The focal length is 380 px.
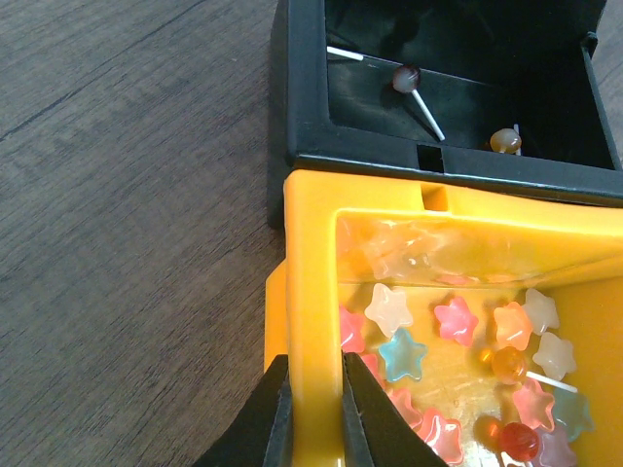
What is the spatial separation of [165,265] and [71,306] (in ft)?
0.11

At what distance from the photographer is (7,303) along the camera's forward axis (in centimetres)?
12.4

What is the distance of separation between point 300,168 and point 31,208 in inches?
4.30

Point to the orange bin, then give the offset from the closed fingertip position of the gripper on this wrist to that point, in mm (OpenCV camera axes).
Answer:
[311, 253], offset (-1, -31, -18)

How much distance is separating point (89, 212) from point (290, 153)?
9.7cm

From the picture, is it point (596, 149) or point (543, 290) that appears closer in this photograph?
point (596, 149)

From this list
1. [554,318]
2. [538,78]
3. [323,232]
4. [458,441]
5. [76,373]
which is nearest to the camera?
[323,232]

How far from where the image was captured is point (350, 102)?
0.19 meters

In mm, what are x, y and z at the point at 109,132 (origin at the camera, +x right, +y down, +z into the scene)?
(-82, -41, 150)

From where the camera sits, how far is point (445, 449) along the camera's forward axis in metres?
0.15

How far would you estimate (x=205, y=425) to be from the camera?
0.13 meters

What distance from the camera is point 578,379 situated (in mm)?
173

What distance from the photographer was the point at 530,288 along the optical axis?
0.606 ft

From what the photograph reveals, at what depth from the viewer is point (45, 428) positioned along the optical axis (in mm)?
117

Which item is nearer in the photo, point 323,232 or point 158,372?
point 323,232

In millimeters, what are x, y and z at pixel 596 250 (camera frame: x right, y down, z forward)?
(92, 4, 123)

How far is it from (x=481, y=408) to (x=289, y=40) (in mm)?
161

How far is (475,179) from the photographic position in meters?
0.10
